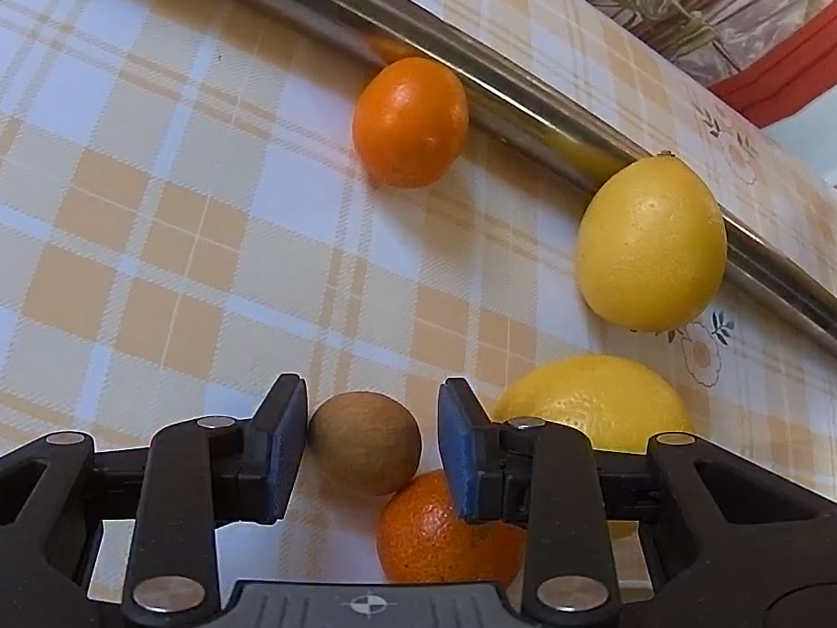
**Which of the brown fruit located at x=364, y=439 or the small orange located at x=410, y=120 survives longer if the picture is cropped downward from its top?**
the brown fruit

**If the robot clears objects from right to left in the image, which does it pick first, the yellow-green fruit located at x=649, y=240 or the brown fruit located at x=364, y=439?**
the yellow-green fruit

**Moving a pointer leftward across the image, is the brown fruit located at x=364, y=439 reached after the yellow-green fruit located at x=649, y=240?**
yes

